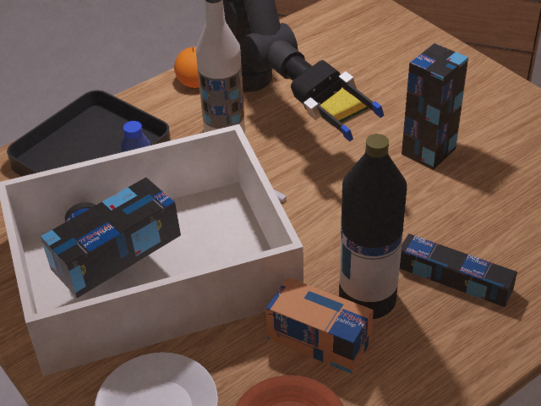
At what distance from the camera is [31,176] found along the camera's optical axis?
59.10 inches

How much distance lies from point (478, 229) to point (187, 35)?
2309 millimetres

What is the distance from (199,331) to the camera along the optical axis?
4.655 ft

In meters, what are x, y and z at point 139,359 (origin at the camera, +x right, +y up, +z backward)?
(-0.187, -0.223, -1.361)

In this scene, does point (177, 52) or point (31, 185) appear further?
point (177, 52)

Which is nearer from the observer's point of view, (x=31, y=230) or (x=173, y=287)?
(x=173, y=287)

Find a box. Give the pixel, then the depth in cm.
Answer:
[434,105], 157.4 cm

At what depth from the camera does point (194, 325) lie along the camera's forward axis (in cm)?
140.8

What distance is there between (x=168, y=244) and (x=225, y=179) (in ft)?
0.54

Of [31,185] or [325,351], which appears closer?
[325,351]

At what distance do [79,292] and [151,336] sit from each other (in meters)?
0.12

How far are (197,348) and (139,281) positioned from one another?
16.3 centimetres

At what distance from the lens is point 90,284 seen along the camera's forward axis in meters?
1.39

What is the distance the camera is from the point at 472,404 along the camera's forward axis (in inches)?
51.69

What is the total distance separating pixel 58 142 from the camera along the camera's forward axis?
1.74m

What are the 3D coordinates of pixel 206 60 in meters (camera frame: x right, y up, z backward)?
(-0.107, 0.240, -1.602)

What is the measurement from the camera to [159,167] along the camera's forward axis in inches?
61.73

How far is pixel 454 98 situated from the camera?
1.59 meters
